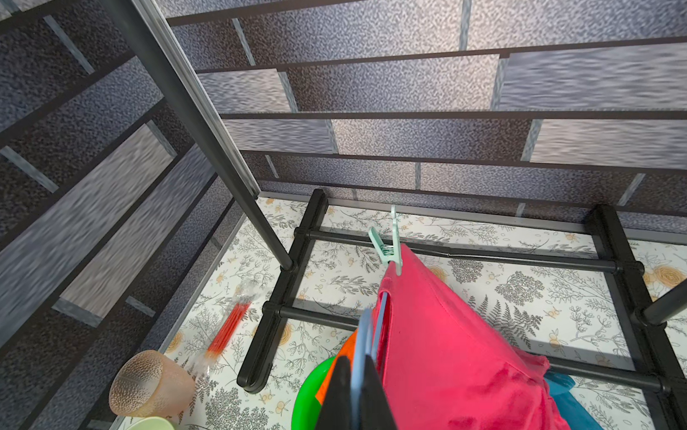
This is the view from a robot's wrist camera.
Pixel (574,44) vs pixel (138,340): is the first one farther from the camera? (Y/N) N.
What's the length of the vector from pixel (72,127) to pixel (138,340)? I get 36.9 centimetres.
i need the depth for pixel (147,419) Estimated at 41.4 centimetres.
